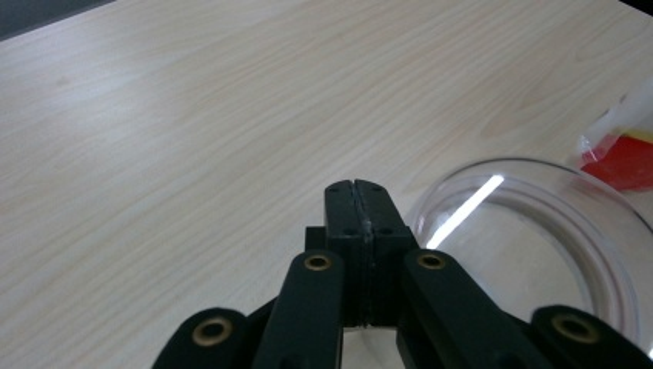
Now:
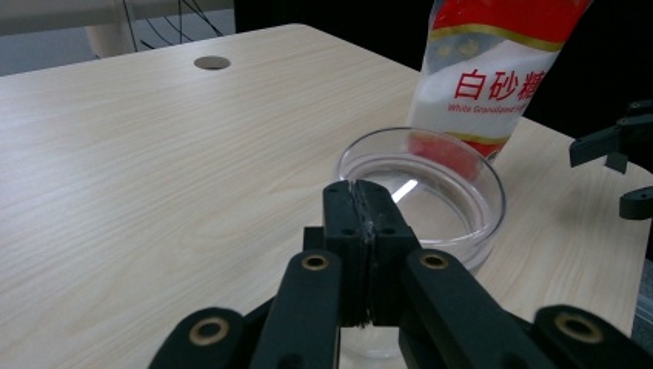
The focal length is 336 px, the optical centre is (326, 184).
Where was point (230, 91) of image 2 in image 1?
[330, 27]
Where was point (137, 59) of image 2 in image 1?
out of view
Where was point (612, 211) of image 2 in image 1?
out of view
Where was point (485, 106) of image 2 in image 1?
out of view
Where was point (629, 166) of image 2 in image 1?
out of view
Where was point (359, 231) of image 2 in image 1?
on the gripper
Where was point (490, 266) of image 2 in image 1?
out of view
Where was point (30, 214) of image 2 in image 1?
[146, 222]
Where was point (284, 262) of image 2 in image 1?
hidden
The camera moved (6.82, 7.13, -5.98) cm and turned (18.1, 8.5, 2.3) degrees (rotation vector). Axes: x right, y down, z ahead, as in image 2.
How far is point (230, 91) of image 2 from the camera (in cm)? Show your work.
Same point in image 1: (330, 27)
Lens distortion: small
With the camera's turn undone = (330, 27) rotated by (-18.1, -8.5, -2.3) degrees = (278, 143)
Parallax in y = 143 - 91 = 52 px
Pixels from centre = 143 - 184 = -41 px
Depth = (focal length × move down - pixels from centre × move ahead) / parallax = (336 × 7.13 - (-41) × (-5.98)) / 52 = (2395.68 - 245.18) / 52 = 2150.5 / 52 = 41.4 cm
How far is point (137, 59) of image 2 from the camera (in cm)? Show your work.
Same point in image 1: out of view, so can't triangulate
Depth by eye ≈ 45.0 cm
